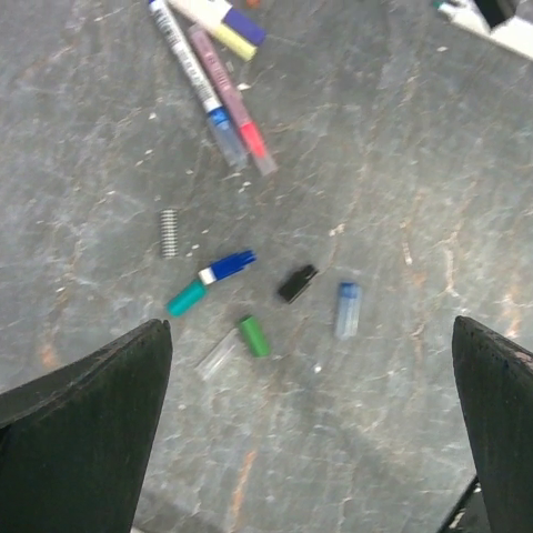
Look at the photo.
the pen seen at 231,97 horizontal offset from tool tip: left 2 in
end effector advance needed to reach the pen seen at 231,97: 9 in
